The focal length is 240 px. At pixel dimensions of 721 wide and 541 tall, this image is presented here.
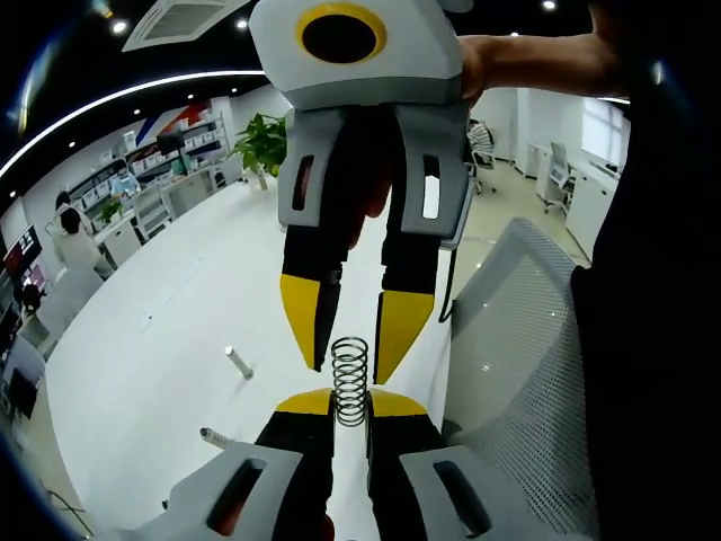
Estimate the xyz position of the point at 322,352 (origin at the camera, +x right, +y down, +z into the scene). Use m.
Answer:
(-0.016, 0.034, 0.112)

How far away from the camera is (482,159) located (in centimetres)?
244.1

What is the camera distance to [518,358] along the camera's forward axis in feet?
0.68

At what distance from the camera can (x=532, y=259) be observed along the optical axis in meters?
0.21

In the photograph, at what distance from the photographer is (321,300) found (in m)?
0.10

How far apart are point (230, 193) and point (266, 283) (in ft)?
3.00

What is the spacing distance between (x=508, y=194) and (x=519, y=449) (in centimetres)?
380.3

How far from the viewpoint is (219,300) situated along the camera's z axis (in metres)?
0.41

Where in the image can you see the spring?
(350,381)

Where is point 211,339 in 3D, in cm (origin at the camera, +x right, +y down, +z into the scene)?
(-23.8, 9.6, 33.4)

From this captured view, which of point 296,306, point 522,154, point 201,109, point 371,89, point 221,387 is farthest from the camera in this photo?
point 201,109

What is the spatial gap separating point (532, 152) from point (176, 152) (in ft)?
24.07

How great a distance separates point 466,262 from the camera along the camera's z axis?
5.914ft

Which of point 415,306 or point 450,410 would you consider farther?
point 450,410

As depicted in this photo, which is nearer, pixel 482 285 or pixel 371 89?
pixel 371 89

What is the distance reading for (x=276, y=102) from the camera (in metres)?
4.80

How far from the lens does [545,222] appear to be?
2.18m

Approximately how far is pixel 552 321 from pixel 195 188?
11.169 ft
